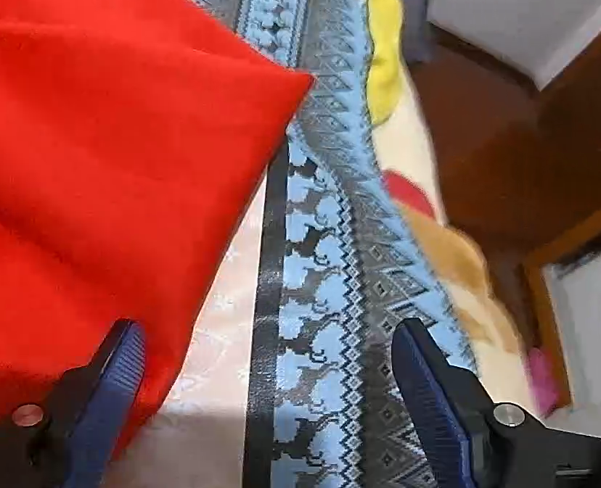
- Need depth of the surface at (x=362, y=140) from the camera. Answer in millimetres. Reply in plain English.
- The surface at (x=362, y=140) is at a depth of 250 mm.
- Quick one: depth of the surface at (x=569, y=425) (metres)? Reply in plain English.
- The surface at (x=569, y=425) sits 0.655 m from the camera.
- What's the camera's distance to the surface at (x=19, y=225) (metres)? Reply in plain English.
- Relative to the camera, the surface at (x=19, y=225) sits at a depth of 0.105 m.
